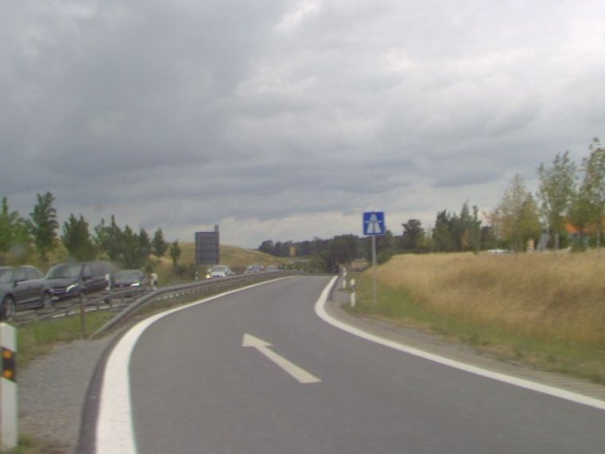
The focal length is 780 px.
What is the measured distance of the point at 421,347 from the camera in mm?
13630

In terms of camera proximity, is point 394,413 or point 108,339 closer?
point 394,413

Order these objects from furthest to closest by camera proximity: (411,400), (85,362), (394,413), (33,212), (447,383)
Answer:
(33,212) → (85,362) → (447,383) → (411,400) → (394,413)

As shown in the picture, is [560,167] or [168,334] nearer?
[168,334]

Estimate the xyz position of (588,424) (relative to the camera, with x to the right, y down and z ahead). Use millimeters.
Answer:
(2636, 1743, 7111)

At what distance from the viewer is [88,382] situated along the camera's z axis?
989 centimetres

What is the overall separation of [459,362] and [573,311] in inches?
342

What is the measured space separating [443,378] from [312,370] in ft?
6.00

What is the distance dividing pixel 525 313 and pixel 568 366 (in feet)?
32.2

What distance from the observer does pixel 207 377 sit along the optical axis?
1020cm

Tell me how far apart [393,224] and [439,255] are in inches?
1035

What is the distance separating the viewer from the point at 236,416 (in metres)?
7.69

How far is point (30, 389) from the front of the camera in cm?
962

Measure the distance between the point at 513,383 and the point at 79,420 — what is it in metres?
5.20

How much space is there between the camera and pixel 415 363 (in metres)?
11.5

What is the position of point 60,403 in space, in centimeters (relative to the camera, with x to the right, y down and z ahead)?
(-269, 189, 854)

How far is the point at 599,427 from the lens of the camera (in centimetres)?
700

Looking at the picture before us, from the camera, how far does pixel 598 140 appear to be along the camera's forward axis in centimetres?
3543

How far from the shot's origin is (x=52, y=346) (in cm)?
1465

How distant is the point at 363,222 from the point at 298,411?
2124cm

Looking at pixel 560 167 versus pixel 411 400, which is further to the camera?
pixel 560 167

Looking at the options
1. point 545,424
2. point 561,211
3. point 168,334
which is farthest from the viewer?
point 561,211

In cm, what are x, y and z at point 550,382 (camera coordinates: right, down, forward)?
(309, 187, 966)
